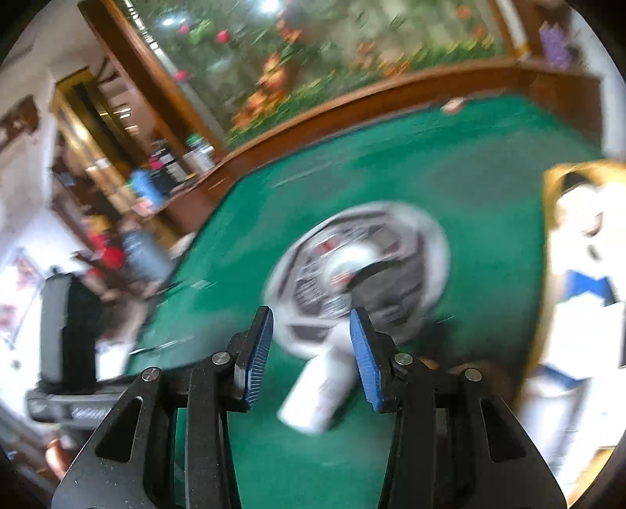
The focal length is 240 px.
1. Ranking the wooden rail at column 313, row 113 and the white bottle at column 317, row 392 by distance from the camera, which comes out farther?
the wooden rail
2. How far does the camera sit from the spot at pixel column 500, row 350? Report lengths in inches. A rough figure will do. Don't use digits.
five inches
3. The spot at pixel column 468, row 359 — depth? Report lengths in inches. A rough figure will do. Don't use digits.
five inches
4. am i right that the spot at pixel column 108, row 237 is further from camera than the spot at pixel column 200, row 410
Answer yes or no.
yes
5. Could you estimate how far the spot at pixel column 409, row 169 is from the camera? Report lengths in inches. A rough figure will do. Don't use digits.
twelve inches
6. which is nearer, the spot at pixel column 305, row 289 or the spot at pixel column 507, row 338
the spot at pixel column 507, row 338
